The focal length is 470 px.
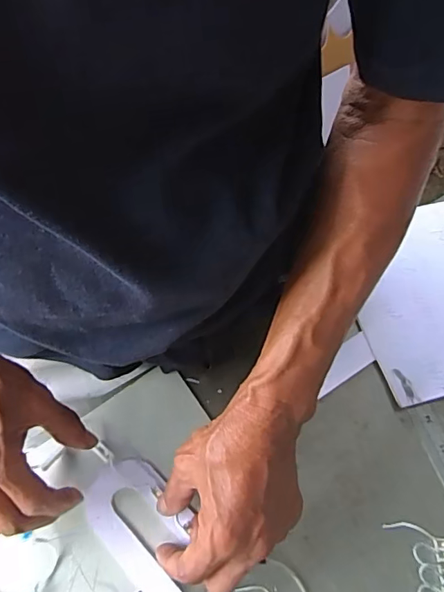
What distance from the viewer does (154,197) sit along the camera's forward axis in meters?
0.246

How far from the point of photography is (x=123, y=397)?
431mm

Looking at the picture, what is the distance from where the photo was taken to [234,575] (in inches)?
12.74

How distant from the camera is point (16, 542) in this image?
0.372 metres

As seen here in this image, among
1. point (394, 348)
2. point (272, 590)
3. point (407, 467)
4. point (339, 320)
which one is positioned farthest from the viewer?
point (394, 348)

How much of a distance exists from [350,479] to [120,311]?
0.821ft

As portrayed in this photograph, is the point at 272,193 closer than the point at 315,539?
Yes

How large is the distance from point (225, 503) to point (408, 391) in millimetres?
207

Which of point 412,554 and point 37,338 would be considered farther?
point 412,554

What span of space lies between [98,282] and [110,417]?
192mm

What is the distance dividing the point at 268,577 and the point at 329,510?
2.74 inches

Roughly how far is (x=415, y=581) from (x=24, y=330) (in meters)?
0.339

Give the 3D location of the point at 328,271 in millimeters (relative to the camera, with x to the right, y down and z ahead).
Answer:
(70, -17, 314)

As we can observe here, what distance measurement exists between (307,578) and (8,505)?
0.227 m

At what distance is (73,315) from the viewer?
0.296 meters

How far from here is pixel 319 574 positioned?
0.373 meters

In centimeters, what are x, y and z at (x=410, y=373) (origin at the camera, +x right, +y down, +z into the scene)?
(17.0, 6.9, 43.8)

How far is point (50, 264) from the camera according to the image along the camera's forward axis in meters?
0.263

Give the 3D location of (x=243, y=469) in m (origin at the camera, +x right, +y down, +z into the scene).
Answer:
(0.013, 0.113, 0.315)

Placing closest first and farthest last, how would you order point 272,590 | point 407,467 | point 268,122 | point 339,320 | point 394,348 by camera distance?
point 268,122 → point 339,320 → point 272,590 → point 407,467 → point 394,348

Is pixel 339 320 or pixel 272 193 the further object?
pixel 339 320

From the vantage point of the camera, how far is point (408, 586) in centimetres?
36.8

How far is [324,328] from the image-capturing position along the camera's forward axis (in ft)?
1.052
